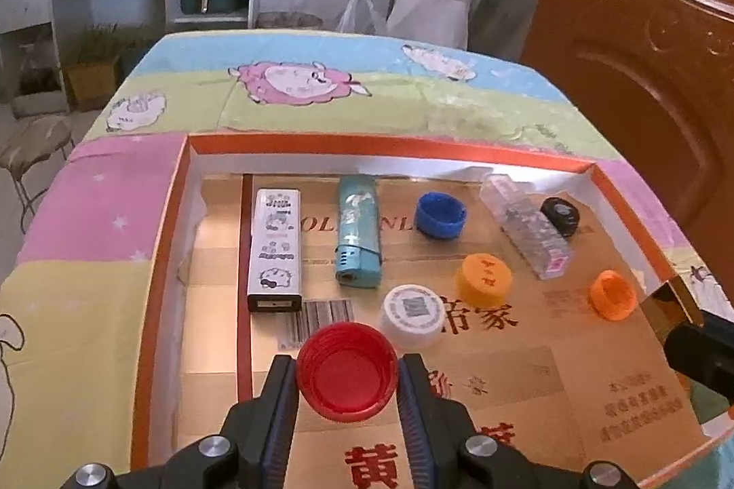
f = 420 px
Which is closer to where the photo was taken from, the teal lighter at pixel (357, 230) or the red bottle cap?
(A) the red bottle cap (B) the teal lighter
A
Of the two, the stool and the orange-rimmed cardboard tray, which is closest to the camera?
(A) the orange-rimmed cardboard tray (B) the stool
A
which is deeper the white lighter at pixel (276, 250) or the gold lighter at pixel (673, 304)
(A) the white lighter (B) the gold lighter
A
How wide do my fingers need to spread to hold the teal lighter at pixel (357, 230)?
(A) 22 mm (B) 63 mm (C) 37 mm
A
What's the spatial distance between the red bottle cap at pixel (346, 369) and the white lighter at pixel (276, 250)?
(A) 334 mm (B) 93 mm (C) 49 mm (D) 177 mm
B
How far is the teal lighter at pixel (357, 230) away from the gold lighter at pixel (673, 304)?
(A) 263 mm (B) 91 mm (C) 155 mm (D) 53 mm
C
